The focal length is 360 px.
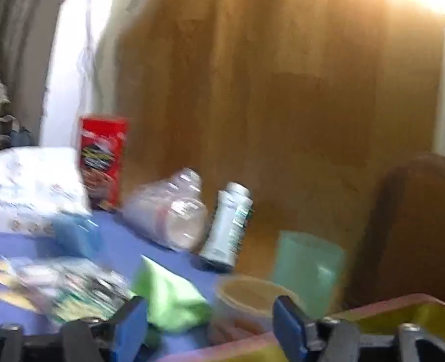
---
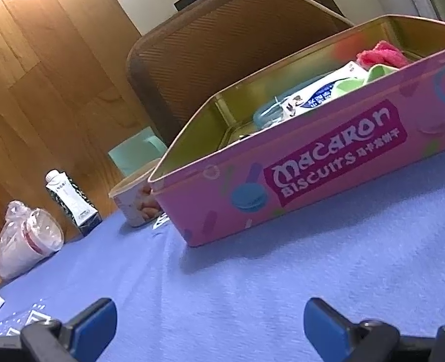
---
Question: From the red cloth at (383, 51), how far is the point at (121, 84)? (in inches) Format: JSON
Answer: {"estimate_in": 17.1}

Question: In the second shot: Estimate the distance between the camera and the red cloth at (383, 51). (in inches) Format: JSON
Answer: {"estimate_in": 14.2}

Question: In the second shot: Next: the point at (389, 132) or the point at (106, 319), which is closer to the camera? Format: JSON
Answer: {"estimate": "point at (106, 319)"}

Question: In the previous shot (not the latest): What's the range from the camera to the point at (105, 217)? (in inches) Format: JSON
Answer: {"estimate_in": 27.2}

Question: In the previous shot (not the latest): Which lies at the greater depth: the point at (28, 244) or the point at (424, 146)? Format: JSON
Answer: {"estimate": "point at (28, 244)"}

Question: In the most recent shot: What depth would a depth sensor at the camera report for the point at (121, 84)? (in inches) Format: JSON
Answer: {"estimate_in": 24.1}

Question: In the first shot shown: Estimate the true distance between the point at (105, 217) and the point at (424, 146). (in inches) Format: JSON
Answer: {"estimate_in": 22.5}

